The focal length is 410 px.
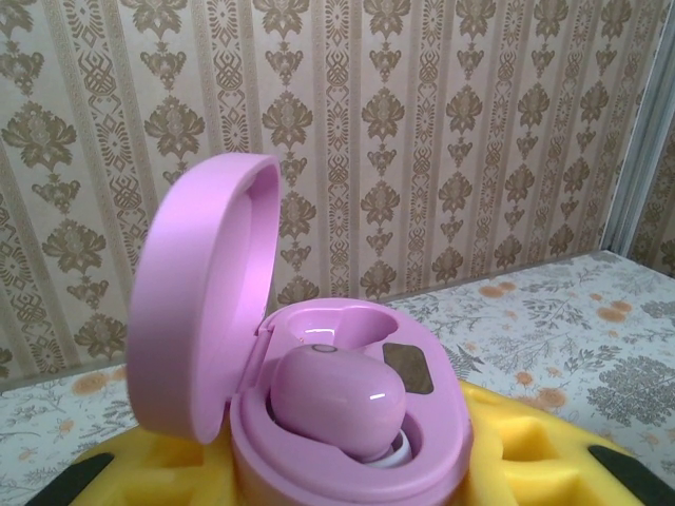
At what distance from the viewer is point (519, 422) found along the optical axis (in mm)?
69

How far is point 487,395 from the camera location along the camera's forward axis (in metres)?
0.079

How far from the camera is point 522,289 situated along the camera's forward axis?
716mm

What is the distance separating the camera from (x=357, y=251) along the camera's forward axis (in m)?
0.672

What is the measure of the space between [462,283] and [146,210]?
21.32 inches

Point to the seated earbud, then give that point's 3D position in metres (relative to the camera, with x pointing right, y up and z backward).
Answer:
[332, 401], at (-0.001, -0.020, -0.057)

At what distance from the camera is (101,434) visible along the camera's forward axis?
446 mm

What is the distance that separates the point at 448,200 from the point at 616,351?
330 mm

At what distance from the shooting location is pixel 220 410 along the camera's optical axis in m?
0.065

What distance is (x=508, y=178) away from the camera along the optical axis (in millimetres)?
730

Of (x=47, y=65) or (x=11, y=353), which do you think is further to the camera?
(x=11, y=353)

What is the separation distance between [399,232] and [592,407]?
1.184 ft

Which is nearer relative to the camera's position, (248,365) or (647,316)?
(248,365)

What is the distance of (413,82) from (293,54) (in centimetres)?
18.2

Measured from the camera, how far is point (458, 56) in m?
0.600

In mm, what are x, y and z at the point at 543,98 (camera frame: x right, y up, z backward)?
(342, 262, -689)

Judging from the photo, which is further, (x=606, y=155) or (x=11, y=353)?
(x=606, y=155)

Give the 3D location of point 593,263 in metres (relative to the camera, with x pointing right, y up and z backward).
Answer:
(0.498, -0.018, -0.805)
